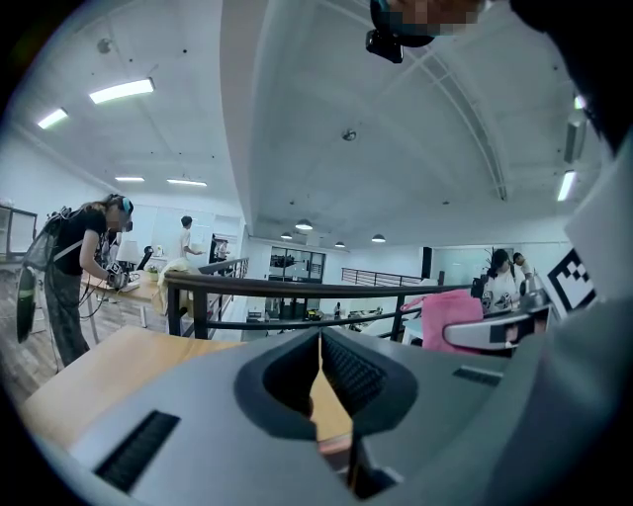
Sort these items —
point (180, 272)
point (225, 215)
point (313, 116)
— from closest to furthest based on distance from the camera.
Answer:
1. point (180, 272)
2. point (313, 116)
3. point (225, 215)

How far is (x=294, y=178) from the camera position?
147.20 inches

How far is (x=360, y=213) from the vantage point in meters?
5.37

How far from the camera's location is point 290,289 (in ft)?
2.48

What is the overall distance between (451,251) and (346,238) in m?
4.26

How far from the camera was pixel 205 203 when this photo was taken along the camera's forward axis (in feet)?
13.82

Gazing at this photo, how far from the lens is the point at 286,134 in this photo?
236.9 cm

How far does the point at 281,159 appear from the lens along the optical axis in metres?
3.05

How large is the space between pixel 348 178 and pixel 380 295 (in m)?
3.37

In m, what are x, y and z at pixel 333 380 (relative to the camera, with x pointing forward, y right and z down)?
(0.078, 0.011, 0.083)

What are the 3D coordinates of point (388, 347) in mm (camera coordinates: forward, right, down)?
(63, 36, 48)

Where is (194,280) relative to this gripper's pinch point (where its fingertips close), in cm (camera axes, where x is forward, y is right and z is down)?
(46.5, -57.4, 7.6)

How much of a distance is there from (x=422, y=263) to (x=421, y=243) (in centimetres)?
78.2

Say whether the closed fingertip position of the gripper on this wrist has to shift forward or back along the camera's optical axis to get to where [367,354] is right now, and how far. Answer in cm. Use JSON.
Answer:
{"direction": "back", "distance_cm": 4.8}

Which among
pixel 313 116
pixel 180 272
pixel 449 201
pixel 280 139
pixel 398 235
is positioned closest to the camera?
pixel 180 272

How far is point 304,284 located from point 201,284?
517mm

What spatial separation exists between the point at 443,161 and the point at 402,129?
1261 mm

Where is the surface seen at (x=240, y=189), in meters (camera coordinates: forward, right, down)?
(2.173, -1.227, -1.031)

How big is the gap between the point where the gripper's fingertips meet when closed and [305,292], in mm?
695

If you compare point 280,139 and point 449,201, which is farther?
point 449,201

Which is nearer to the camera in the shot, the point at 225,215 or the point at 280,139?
the point at 280,139

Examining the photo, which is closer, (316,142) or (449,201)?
(316,142)

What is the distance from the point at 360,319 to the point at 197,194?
5.92 m

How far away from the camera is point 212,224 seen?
167.69 inches

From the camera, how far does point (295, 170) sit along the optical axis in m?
3.42

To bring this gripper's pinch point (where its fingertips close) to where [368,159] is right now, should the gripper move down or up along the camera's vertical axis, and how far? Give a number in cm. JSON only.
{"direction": "up", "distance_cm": 203.5}

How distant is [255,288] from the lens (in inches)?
27.10
